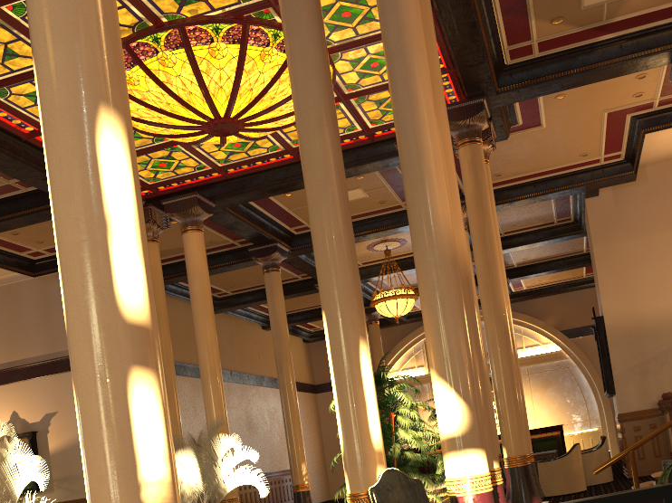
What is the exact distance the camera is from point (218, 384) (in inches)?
505

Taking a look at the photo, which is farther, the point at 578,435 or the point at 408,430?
the point at 578,435

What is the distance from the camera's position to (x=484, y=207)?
11.2 metres

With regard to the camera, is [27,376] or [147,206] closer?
[147,206]

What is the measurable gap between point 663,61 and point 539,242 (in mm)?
8930

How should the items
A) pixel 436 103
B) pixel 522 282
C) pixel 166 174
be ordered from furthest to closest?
pixel 522 282
pixel 166 174
pixel 436 103

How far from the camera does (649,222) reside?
637 inches

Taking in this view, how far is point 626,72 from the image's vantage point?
11.3 m

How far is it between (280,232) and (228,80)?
7.13m

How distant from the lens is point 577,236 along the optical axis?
19643 mm

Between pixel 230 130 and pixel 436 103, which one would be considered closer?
pixel 436 103

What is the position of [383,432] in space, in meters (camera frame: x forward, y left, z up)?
(6.85, -0.43, -1.59)

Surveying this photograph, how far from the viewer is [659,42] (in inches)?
428

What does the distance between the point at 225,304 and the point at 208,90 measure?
1250cm

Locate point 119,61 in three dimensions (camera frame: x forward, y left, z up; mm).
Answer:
(3518, 885, 742)

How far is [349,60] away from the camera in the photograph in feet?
34.9

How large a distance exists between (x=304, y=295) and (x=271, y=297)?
5.20m

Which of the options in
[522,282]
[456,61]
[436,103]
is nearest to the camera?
[436,103]

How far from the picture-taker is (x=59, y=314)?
17198 mm

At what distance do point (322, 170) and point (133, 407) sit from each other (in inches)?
156

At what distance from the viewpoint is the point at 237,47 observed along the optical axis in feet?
31.2

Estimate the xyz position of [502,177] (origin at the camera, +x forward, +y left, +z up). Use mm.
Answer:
(15679, -3193, 1403)

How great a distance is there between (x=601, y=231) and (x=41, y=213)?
10646 millimetres
